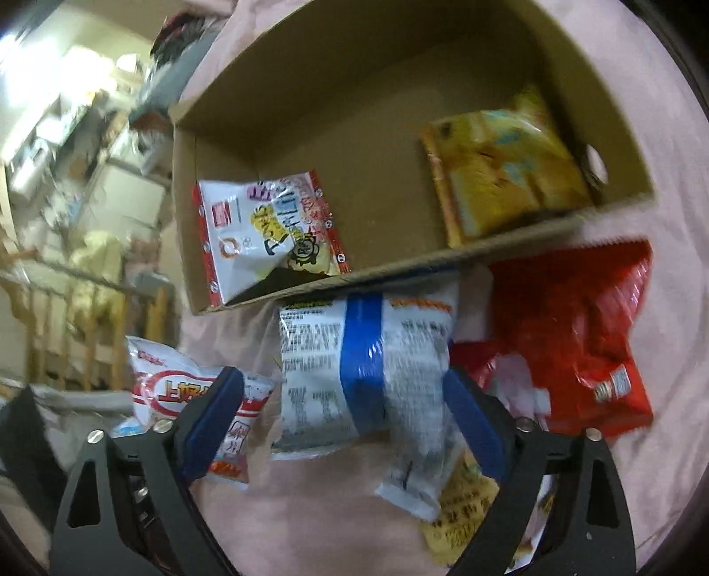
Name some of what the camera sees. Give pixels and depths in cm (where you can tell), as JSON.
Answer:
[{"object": "red bag", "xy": [572, 337]}, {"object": "yellow packet", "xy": [505, 169], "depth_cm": 11.3}, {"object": "white red-edged packet", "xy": [266, 235], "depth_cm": 18.4}, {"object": "white-and-blue bag", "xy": [364, 372]}]

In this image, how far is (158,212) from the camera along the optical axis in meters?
2.04

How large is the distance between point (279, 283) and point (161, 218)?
252.5 cm

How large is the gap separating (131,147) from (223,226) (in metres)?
2.76

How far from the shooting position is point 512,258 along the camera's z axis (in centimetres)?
13.8

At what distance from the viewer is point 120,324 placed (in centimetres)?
117.1

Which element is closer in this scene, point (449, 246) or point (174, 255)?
point (449, 246)

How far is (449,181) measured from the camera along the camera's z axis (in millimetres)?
148

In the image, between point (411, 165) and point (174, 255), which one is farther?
point (174, 255)

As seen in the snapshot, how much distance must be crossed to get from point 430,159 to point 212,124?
18.2cm

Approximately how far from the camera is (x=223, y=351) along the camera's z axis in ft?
0.86

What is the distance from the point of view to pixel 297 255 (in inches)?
7.42

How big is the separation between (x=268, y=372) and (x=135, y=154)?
276.6 cm

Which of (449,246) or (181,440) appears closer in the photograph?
(181,440)

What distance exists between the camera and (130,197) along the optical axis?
5.813 feet

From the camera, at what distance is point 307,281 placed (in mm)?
189

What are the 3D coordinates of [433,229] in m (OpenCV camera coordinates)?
(0.060, -0.043, 0.172)

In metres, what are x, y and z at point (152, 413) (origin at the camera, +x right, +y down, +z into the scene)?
(-0.138, 0.086, 0.149)
